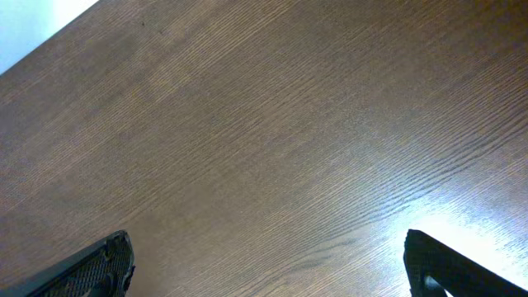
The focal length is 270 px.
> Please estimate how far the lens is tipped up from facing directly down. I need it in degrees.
4 deg
